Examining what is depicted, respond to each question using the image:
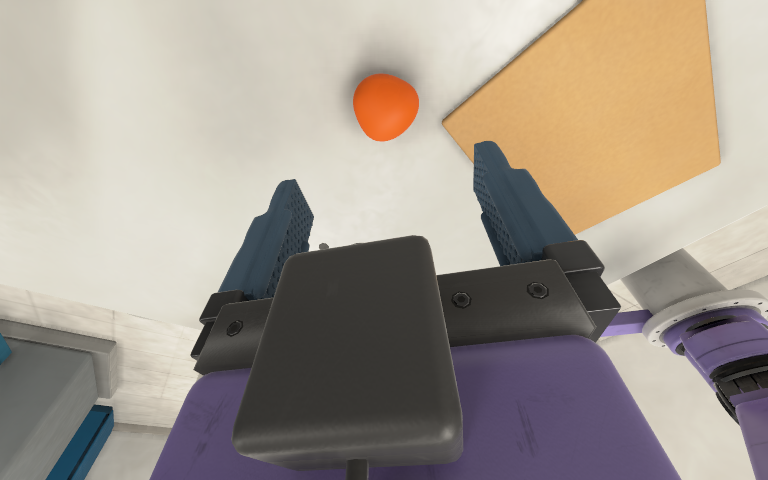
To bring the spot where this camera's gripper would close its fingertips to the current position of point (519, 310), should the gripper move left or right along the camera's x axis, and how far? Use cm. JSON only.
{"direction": "right", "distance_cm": 3.0}

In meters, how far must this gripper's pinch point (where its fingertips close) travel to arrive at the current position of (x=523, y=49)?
0.22

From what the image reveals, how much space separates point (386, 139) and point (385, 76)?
5.3 centimetres

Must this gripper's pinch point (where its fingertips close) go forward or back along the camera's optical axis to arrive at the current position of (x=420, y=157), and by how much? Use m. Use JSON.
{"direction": "forward", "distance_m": 0.180}

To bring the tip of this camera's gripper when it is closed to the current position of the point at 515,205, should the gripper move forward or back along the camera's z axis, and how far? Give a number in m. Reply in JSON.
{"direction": "back", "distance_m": 0.053}

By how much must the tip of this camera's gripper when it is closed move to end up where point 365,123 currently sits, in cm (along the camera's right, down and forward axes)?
(-1.8, -7.6, 10.3)

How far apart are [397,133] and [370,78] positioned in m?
0.05

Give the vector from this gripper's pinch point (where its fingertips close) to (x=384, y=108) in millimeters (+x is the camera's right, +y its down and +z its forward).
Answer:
(-1, -83, 87)

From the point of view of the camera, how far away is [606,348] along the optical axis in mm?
2643

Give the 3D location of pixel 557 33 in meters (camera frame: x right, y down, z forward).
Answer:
(0.152, -0.181, 0.245)

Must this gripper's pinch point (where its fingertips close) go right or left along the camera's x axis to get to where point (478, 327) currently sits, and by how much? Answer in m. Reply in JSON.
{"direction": "right", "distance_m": 0.020}

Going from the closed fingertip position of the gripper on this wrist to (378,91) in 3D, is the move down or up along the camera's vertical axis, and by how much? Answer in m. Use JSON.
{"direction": "up", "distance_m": 0.097}

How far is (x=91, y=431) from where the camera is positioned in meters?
3.65

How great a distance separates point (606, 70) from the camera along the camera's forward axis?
266 mm

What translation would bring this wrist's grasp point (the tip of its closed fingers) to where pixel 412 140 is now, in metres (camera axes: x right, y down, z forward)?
(0.031, -0.083, 0.165)

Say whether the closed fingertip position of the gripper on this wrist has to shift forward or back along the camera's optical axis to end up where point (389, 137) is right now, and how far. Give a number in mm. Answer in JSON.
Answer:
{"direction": "forward", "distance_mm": 112}

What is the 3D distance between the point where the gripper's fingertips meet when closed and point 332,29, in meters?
0.19

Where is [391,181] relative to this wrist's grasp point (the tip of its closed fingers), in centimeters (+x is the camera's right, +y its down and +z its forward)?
(0.8, -4.4, 20.3)

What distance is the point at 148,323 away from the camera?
2337mm

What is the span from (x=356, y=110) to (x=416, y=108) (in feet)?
0.18
